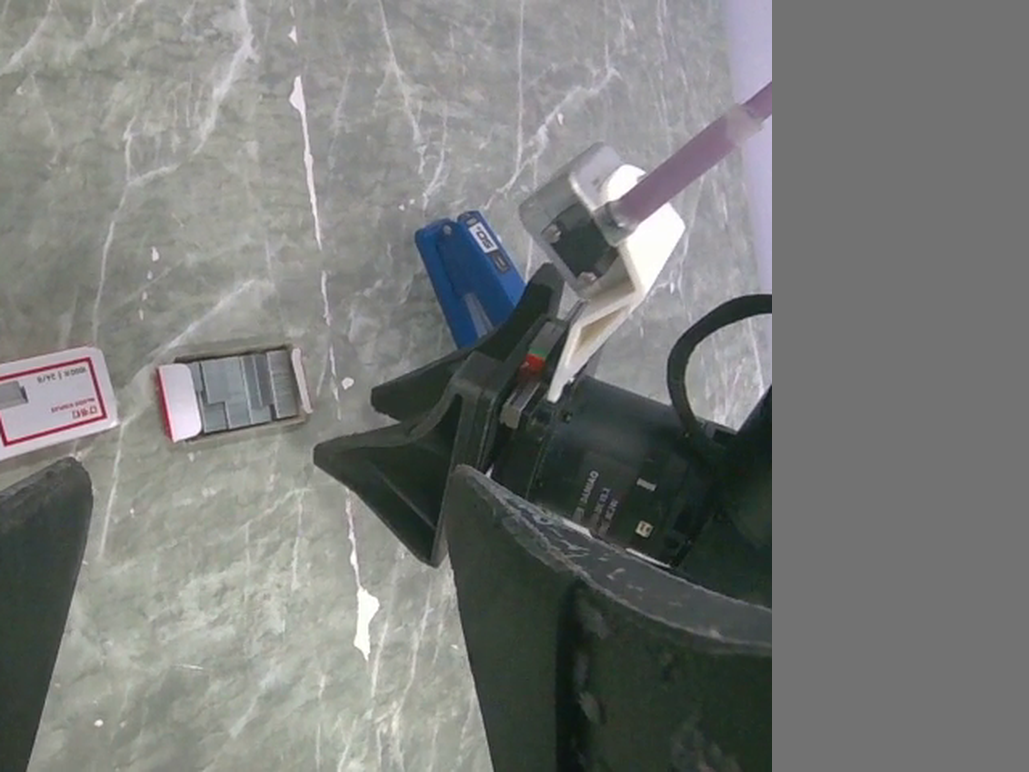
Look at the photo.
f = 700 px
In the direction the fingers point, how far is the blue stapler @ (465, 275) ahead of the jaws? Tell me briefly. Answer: Close to 243 millimeters.
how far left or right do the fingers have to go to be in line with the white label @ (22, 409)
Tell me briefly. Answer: About 102 millimeters to the left, I think.
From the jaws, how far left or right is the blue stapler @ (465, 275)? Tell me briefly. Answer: Probably 109 millimeters to the right.
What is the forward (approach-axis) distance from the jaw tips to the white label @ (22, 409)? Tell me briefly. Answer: 85 millimeters in the pointing direction.
